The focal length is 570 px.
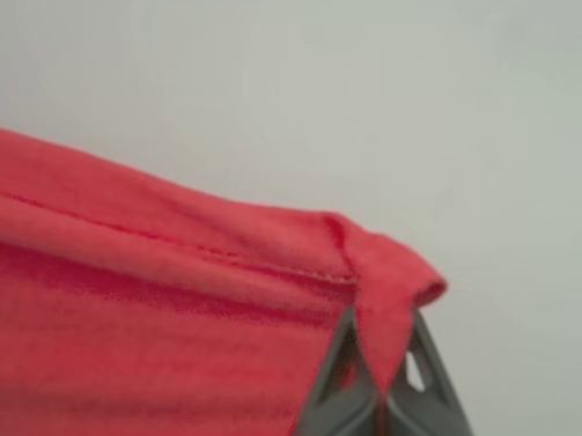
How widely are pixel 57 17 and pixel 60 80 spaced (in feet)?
0.099

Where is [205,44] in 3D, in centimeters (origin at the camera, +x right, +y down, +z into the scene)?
(-4.2, -8.8, 30.8)

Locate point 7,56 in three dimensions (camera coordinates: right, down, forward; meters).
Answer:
(-0.144, -0.082, 0.323)

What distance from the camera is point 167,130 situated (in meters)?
0.318

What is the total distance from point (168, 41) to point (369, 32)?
4.03 inches

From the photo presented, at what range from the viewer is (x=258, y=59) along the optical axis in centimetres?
30.4

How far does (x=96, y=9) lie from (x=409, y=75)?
0.528 ft

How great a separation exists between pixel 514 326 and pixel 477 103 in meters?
0.129

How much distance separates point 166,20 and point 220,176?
3.21 inches

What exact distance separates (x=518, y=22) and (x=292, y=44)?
0.121 metres

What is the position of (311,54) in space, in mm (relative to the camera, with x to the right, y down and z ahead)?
(12, -82, 299)

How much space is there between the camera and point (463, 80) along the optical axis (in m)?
0.293

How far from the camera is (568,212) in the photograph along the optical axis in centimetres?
29.2

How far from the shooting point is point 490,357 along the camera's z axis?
322 mm

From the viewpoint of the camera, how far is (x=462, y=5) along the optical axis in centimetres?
30.2

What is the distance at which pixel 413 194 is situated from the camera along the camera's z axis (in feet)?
0.995

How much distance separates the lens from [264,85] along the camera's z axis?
30.4cm

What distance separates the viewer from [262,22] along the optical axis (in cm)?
30.5
